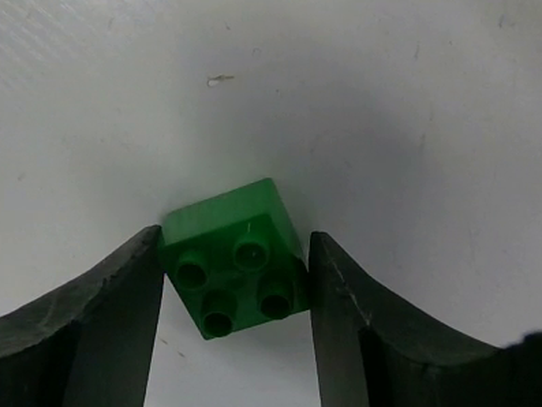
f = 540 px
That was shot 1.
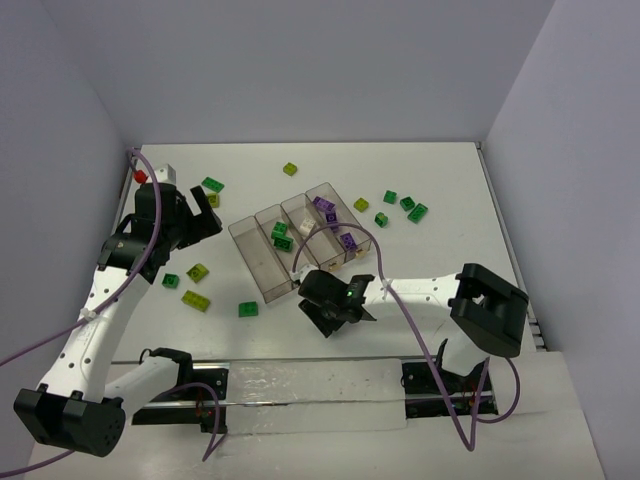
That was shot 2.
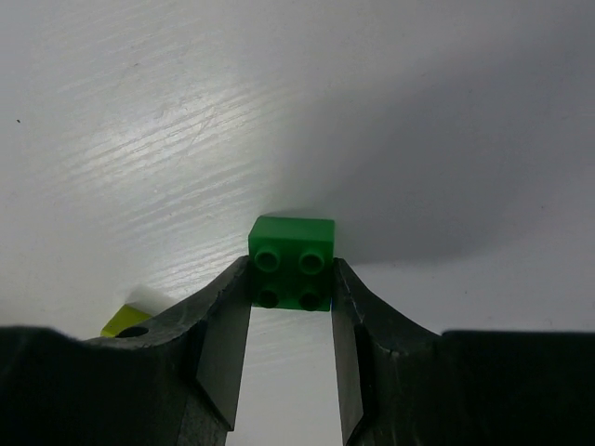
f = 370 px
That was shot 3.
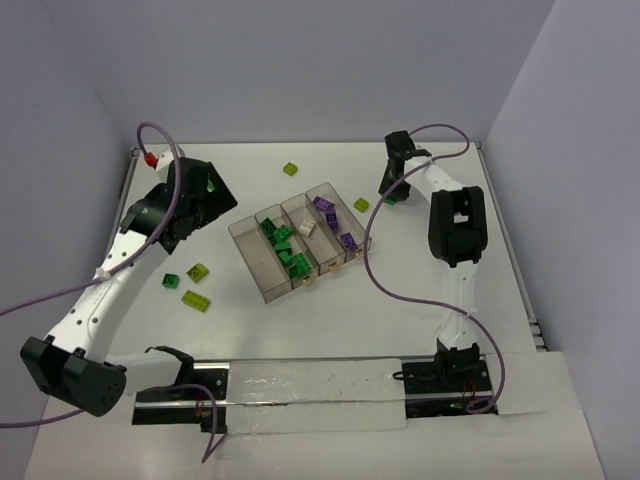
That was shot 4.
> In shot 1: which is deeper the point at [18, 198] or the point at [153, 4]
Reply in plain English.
I'd go with the point at [18, 198].
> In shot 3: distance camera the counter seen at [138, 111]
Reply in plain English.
Depth: 0.135 meters.
